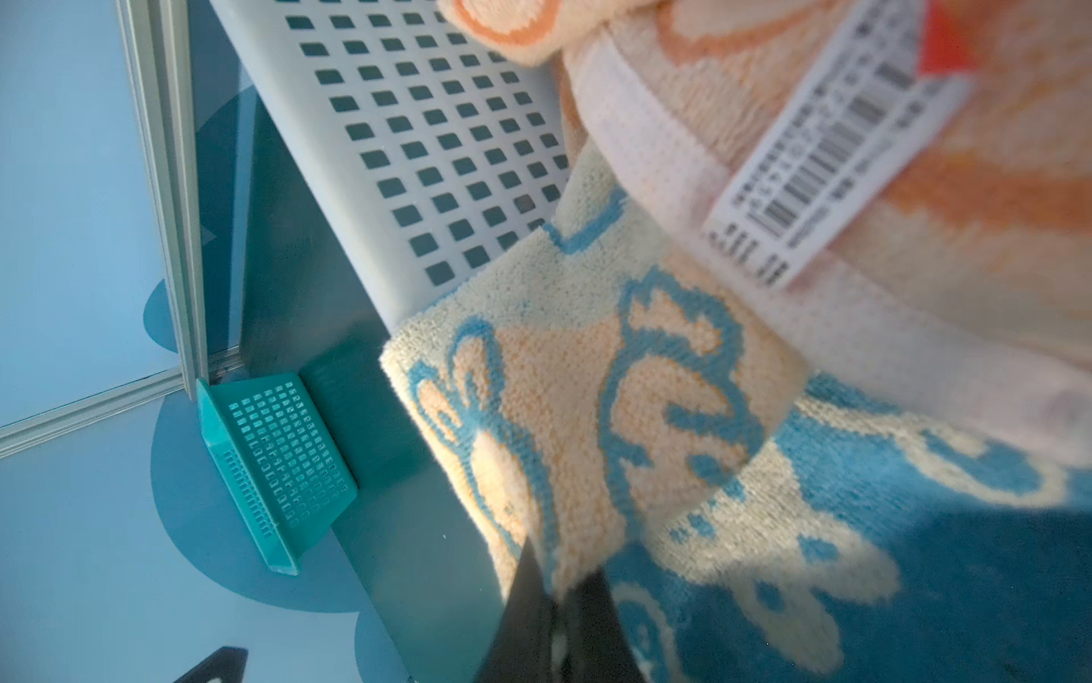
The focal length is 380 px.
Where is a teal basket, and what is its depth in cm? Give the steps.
Pixel: (278, 461)
Edges: (236, 381), (319, 539)
Apparent size = sqrt((319 - 236)^2 + (539 - 381)^2) = 178 px
Real size: about 22.1 cm
Depth = focal length * real size / apparent size = 380 * 22.1 / 178 = 47.2 cm
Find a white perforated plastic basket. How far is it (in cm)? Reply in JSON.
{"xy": [418, 129], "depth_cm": 13.6}
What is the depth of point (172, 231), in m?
0.42
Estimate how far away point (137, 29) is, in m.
0.25
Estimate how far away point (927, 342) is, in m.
0.06
